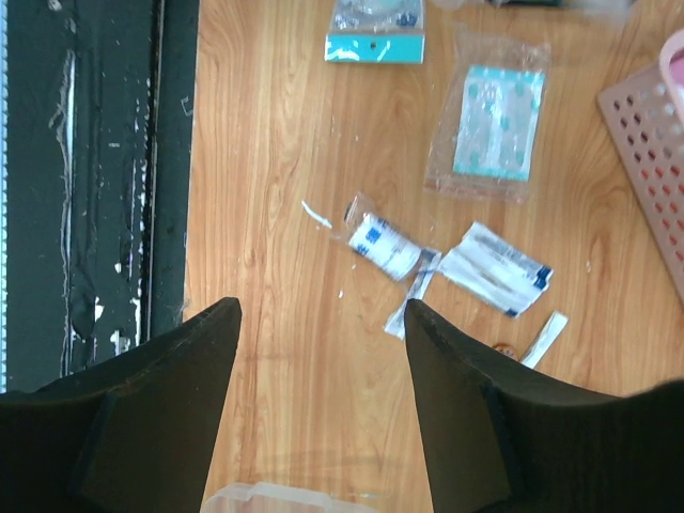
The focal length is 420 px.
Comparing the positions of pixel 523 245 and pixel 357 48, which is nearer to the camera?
pixel 357 48

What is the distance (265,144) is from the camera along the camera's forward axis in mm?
352

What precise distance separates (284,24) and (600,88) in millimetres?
270

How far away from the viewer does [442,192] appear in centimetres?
35.5

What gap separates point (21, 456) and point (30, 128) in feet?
1.277

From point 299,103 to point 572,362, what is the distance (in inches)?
13.04

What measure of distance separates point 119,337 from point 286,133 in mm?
234

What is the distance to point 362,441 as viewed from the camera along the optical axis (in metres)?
0.378

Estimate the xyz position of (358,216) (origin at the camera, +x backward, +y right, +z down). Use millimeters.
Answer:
(-335, 16, -30)

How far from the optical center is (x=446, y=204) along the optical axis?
1.170 feet

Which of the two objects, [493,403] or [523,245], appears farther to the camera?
[523,245]

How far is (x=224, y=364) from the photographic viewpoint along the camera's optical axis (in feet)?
0.434

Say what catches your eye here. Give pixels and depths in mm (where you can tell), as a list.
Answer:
- clear pouch (492, 118)
- wrapped roll (383, 244): 329 mm
- teal packet (374, 32): 332 mm
- white sachet (497, 266): 352 mm

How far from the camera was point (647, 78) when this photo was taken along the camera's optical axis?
0.283 m

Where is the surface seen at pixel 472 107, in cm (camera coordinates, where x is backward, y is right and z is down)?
(-34.7, 11.2, -12.3)

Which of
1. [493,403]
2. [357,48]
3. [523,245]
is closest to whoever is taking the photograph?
[493,403]

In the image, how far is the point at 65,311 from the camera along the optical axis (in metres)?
0.363

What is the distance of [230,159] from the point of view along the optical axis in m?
0.353
